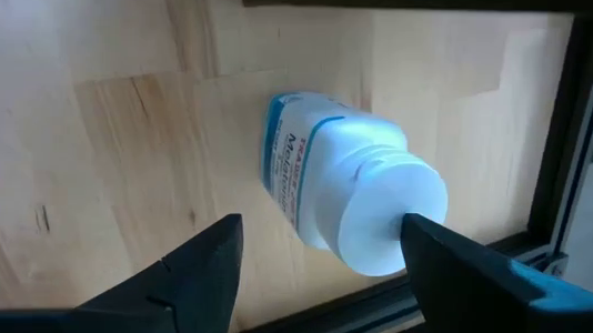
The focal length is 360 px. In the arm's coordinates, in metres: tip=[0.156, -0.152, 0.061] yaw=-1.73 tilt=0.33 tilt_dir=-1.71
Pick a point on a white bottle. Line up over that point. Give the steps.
White bottle: at (345, 201)
Going straight down, the gripper lands at: (331, 237)
Gap right in the picture ≈ 0.003 m
Gap up in the picture ≈ 0.013 m
Picture right, in the arm's axes = (cos(yaw), sin(yaw)) = (cos(-1.73), sin(-1.73)) = (-0.159, -0.987)
Picture up, in the arm's axes = (-sin(yaw), cos(yaw)) = (0.987, -0.159)
Move = gap right × picture right + gap up × picture up = 0.003 × (-0.159, -0.987) + 0.013 × (0.987, -0.159) = (0.012, -0.005) m
New position = tip + move = (0.156, -0.152) + (0.012, -0.005) = (0.168, -0.157) m
Distance to move = √(0.012² + (-0.005)²) = 0.013 m
Lined up already (within 0.02 m)? 0.013 < 0.02, so yes
